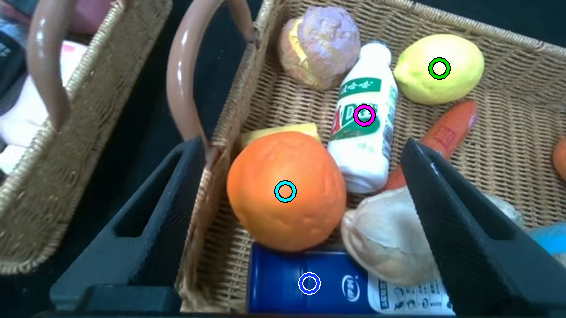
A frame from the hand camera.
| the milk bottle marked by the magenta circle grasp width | 0.048 metres |
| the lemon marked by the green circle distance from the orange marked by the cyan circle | 0.199 metres |
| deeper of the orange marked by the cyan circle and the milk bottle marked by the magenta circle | the milk bottle |
